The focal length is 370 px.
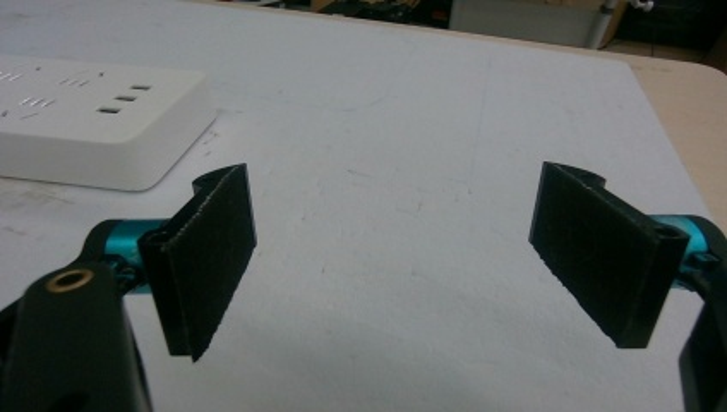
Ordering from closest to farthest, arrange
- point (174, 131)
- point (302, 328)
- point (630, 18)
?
point (302, 328)
point (174, 131)
point (630, 18)

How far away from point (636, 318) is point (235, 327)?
12.0 cm

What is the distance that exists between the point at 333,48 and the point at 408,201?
227 mm

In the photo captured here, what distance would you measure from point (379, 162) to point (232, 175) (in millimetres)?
128

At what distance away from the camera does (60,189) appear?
189 mm

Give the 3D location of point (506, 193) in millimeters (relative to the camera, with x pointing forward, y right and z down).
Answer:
(198, 76, -7)

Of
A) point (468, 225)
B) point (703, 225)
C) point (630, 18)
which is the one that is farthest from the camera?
point (630, 18)

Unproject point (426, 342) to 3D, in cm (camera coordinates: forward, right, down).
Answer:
(13.3, 2.3, 4.9)

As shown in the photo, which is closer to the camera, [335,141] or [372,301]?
[372,301]

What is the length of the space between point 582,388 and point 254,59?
0.33 m

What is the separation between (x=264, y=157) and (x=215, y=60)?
163mm

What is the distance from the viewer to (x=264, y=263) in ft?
0.52

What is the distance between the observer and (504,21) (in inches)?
63.19

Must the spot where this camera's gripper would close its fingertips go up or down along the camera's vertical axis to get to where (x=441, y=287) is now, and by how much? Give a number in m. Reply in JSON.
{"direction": "down", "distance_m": 0.027}

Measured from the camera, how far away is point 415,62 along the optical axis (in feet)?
1.09

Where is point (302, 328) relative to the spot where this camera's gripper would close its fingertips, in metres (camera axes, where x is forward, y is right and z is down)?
(0.023, -0.031, 0.038)

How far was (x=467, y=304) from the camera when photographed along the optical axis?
0.14 meters

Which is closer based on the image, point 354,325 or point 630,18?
point 354,325

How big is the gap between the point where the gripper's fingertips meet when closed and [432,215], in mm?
76

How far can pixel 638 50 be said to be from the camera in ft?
6.55

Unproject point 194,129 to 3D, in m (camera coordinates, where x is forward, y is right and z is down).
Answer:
(0.221, -0.100, -0.045)

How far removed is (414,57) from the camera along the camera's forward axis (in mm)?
343

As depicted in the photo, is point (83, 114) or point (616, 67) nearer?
point (83, 114)

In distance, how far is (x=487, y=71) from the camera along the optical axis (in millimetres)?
324

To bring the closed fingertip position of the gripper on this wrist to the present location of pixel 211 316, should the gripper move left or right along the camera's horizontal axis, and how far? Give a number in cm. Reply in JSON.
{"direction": "left", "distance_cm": 4.2}

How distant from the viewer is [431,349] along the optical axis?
13.1 centimetres

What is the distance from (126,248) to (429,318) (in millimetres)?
103
